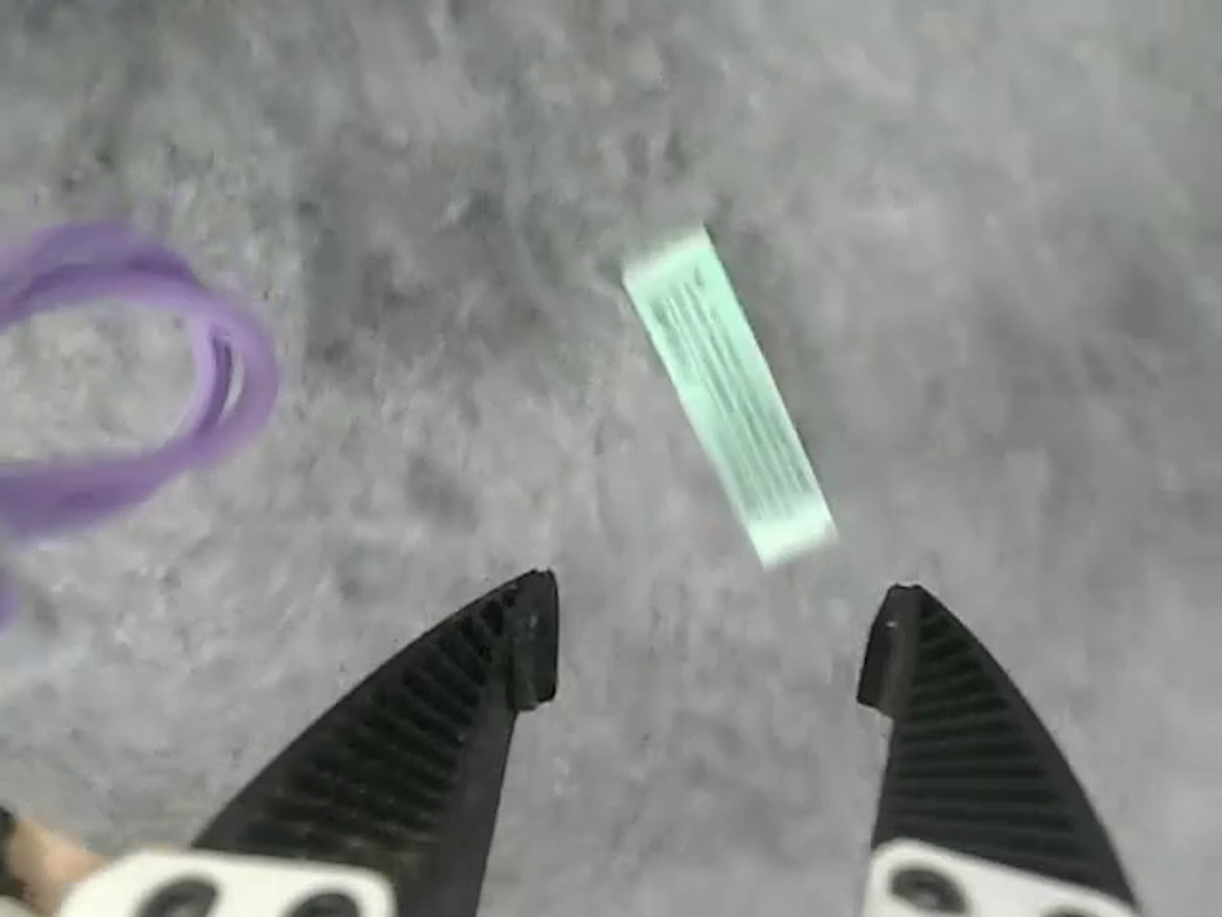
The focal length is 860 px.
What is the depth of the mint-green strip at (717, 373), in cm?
17.5
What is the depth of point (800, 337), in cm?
16.0
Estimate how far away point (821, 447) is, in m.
0.168
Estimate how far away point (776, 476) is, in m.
0.171
